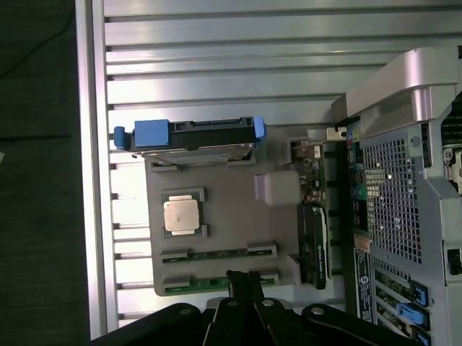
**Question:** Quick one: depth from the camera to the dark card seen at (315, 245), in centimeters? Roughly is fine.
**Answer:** The dark card seen at (315, 245) sits about 30cm away.

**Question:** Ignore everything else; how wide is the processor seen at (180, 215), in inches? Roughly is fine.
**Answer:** It's about 2in across.

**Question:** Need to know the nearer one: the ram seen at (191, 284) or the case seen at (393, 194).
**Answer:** The case is closer.

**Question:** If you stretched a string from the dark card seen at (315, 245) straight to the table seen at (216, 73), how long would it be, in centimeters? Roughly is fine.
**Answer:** Looks like 25cm.

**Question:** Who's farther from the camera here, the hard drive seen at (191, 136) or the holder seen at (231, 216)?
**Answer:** The holder, I'd say.

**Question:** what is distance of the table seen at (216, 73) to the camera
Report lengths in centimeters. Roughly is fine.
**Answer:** Its depth is about 39cm.

